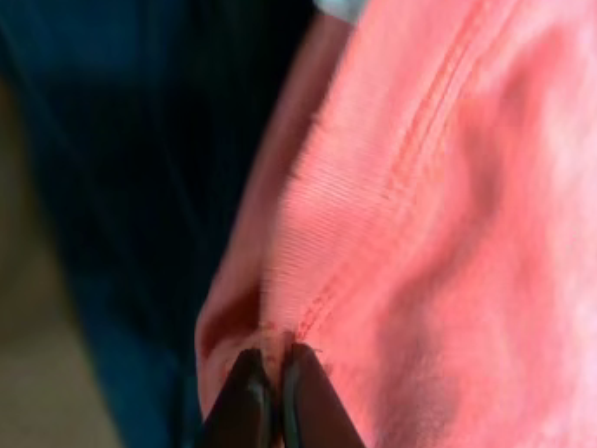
The distance between the lens and the surface at x=72, y=82 is 16.5 centimeters.
The distance between the lens and the surface at x=103, y=214 is 16.5 centimeters.
The distance between the lens and the surface at x=0, y=122 is 16.8 centimeters.
The distance between the lens and the surface at x=54, y=46 is 16.5 centimeters.
The distance between the lens and the surface at x=25, y=273 is 16.1 centimeters.
The distance between the lens and the surface at x=162, y=405 is 16.0 centimeters.
The surface at x=33, y=139 is at a depth of 16.7 centimeters.
